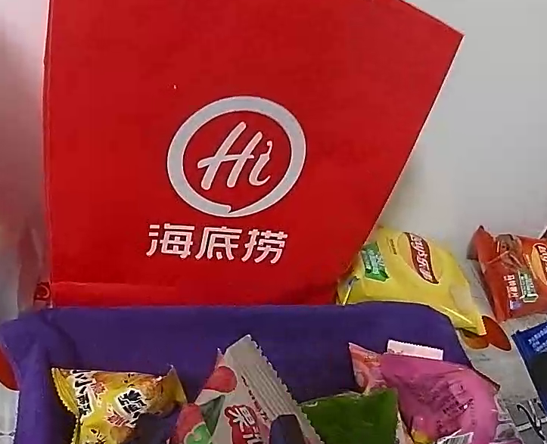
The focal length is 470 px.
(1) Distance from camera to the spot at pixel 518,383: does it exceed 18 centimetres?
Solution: yes
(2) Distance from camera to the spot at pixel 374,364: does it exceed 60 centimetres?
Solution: no
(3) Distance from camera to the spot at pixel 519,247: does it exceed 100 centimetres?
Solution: no
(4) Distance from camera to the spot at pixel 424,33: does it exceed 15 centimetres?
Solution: yes
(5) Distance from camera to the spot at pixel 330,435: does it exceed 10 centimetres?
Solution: yes
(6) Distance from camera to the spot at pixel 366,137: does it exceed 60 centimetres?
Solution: no
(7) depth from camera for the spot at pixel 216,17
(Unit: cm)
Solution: 21.8
